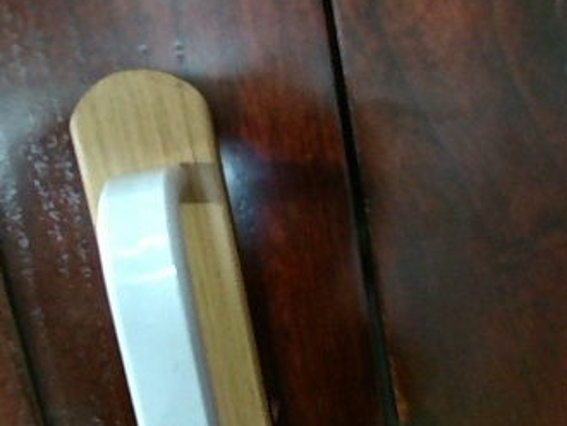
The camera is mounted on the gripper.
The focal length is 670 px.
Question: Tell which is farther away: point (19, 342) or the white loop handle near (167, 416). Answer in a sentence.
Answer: Of point (19, 342) and the white loop handle near (167, 416), the more distant from the viewpoint is point (19, 342).

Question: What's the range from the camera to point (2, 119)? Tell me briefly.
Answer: The camera sees point (2, 119) at a depth of 0.15 m.

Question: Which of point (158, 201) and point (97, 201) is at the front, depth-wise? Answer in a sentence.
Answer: Of point (158, 201) and point (97, 201), the one in front from the camera's view is point (158, 201).

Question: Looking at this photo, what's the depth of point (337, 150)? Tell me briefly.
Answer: The camera is separated from point (337, 150) by 0.15 m.

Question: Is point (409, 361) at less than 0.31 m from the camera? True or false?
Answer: true

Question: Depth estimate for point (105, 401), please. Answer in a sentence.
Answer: The distance from the camera to point (105, 401) comes out to 0.15 m.

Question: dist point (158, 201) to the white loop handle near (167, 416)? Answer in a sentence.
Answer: The direct distance between point (158, 201) and the white loop handle near (167, 416) works out to 0.04 m.

